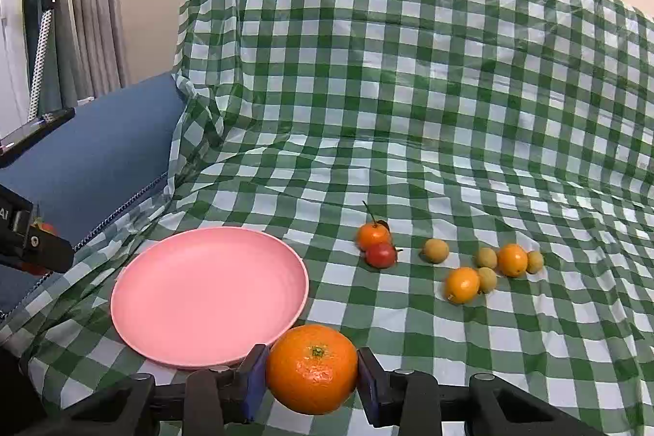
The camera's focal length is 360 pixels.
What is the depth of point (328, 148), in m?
0.624
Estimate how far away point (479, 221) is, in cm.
46.4
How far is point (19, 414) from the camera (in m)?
0.239
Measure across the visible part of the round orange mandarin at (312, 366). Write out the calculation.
Real size ≈ 3.3 cm
Edge pixels: (308, 415), (316, 324)
Size in pixels = √((316 − 308)² + (415 − 324)²) = 91 px
